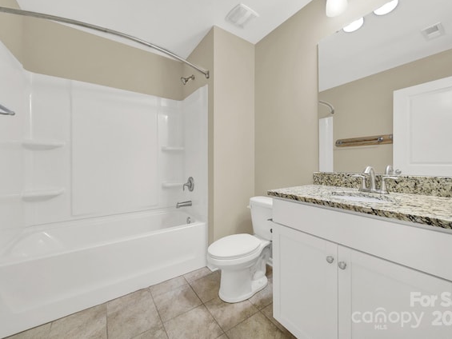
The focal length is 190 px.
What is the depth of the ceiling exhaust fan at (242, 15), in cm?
168.8
